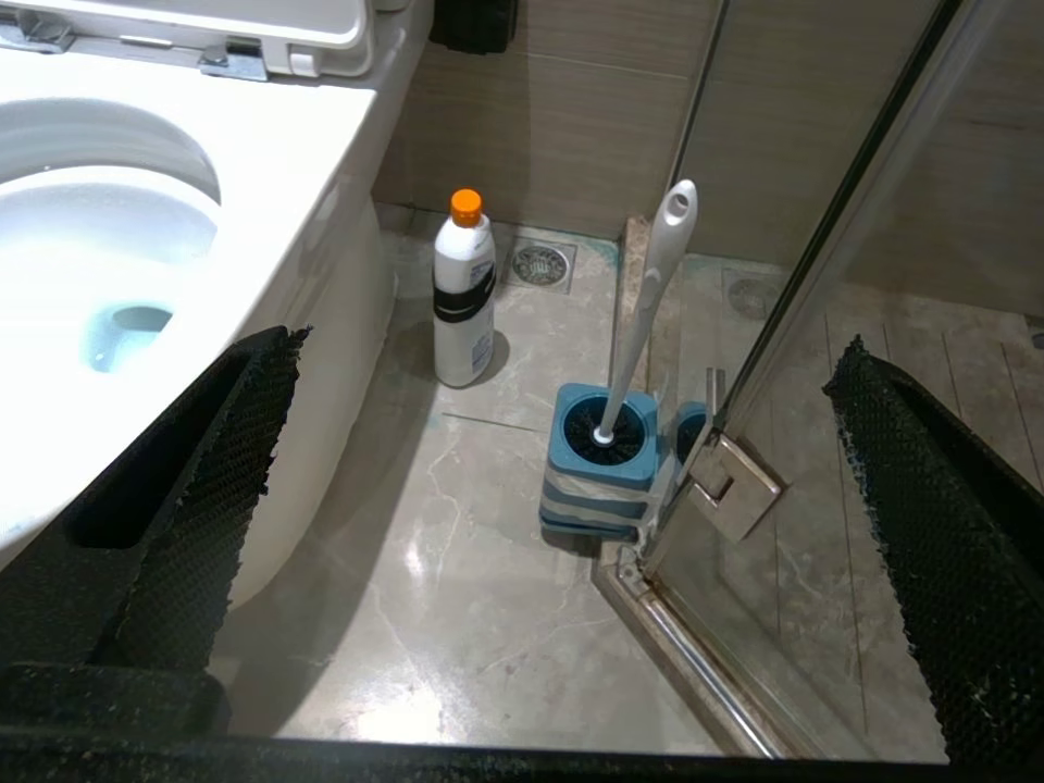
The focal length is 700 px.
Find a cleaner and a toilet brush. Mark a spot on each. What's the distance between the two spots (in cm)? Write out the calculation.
Cleaner: pixel (464, 246), depth ≈ 72.1 cm
Toilet brush: pixel (605, 442), depth ≈ 66.7 cm
Offset in the image plane ≈ 24.0 cm
Depth offset = 72.1 - 66.7 = 5.4 cm
Distance = √(offset in the image plane² + depth offset²) = √(24.0² + 5.4²) = 24.6 cm
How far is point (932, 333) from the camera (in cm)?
32.2
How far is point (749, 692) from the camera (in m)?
0.616
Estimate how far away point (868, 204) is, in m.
0.312
